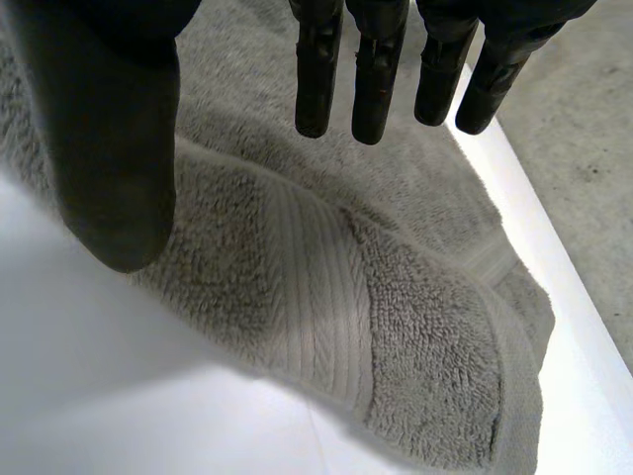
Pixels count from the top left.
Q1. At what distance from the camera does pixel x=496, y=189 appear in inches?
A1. Approx. 18.9 in

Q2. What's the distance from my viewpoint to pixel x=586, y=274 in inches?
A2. Approx. 21.2 in

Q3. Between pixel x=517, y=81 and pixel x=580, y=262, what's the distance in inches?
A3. Approx. 11.4 in

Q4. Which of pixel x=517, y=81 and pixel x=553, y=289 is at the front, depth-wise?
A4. Pixel x=553, y=289

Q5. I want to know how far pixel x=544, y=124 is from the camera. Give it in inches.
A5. Approx. 22.7 in

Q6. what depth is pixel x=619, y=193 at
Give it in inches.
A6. Approx. 20.3 in

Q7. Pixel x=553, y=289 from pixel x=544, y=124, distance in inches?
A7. Approx. 10.3 in

